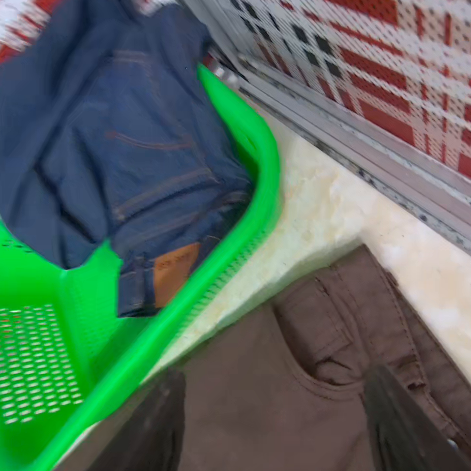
Question: Reply with right or left: which side of the green basket located at (60, 359) is the brown cloth located at (276, 432) on in the image? Return JSON.
Answer: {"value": "right"}

Question: As seen in the frame, should the green basket located at (60, 359) be carried up or down to reach the brown cloth located at (276, 432)? Return JSON.
Answer: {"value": "down"}

Question: With a forward move of 100mm, do the fingertips end up short of where they'd be level with the green basket located at (60, 359)? Return JSON.
Answer: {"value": true}

